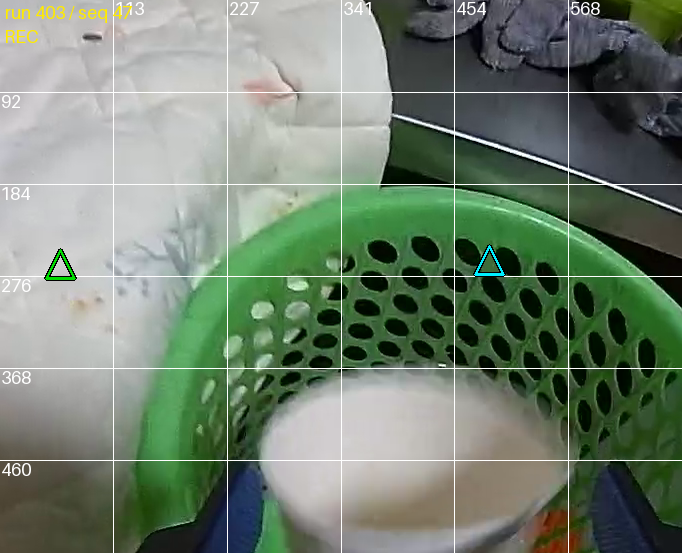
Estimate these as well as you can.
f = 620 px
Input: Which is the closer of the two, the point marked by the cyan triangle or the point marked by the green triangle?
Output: the point marked by the green triangle
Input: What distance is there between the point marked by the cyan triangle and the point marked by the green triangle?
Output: about 21.4 cm
